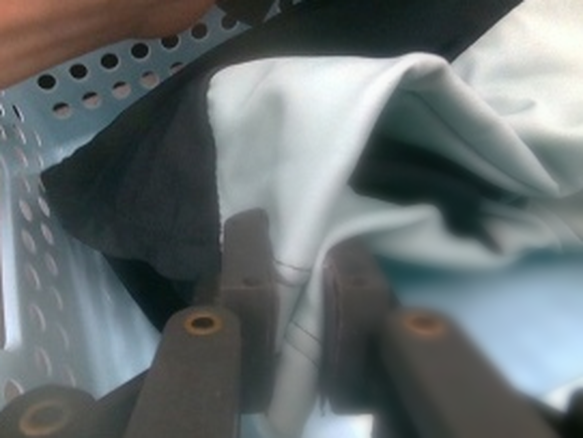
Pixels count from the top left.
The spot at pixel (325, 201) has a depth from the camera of 0.090 m.
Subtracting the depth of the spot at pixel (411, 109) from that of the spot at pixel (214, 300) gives -0.036 m.
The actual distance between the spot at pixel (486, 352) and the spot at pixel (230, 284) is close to 0.125 m.
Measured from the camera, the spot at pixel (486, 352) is 0.168 m away.
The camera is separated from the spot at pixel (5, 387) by 0.101 m.
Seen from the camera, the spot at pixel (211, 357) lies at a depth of 0.062 m.
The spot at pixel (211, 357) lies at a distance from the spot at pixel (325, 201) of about 0.039 m.
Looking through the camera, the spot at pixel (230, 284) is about 0.077 m away.
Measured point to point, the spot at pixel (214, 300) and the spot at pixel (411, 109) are 0.069 m apart.
